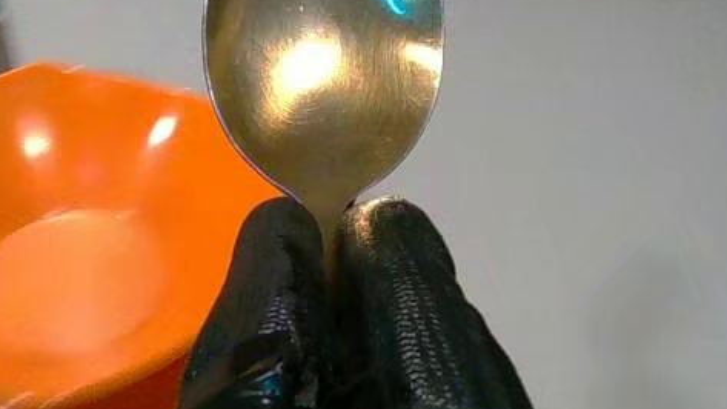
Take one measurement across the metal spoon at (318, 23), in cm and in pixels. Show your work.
Physical size ≈ 4.5 cm
Opposite edges: (203, 23), (443, 23)
Size in pixels = 443 − 203 = 240 px
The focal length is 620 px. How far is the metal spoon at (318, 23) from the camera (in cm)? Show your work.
Distance = focal length × physical size ÷ size in pixels = 620 × 4.5 ÷ 240 = 11.6 cm
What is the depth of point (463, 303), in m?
0.07
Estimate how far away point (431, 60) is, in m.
0.12
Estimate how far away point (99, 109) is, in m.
0.30
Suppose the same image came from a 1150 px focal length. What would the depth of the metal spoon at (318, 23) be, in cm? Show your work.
Distance = focal length × physical size ÷ size in pixels = 1150 × 4.5 ÷ 240 = 21.6 cm
